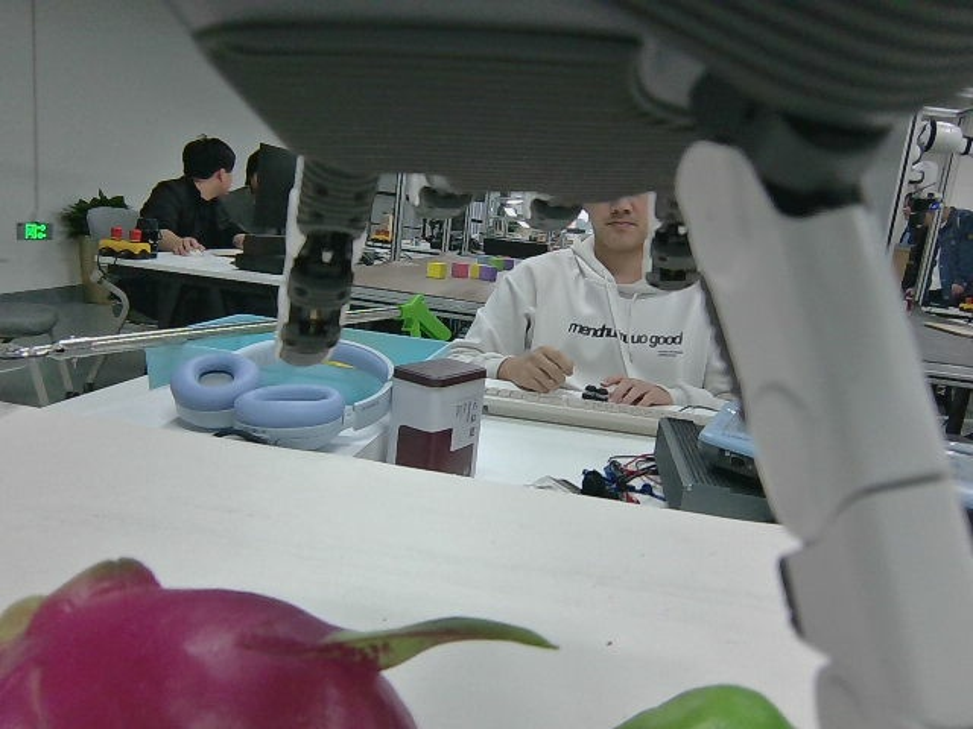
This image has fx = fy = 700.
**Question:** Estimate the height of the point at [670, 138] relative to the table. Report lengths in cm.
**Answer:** approximately 21.1 centimeters

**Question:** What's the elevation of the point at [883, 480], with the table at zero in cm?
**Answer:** approximately 17.8 centimeters

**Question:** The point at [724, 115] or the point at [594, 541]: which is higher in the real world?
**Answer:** the point at [724, 115]

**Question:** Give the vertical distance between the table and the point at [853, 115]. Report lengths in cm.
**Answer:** approximately 21.1 centimeters

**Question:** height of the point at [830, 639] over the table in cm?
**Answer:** approximately 16.0 centimeters

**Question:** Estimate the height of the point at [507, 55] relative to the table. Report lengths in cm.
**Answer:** approximately 21.6 centimeters

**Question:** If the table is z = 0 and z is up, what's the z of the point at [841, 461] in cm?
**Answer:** approximately 17.9 centimeters

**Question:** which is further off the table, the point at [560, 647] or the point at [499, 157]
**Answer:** the point at [499, 157]

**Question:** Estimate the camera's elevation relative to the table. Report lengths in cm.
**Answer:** approximately 19.6 centimeters

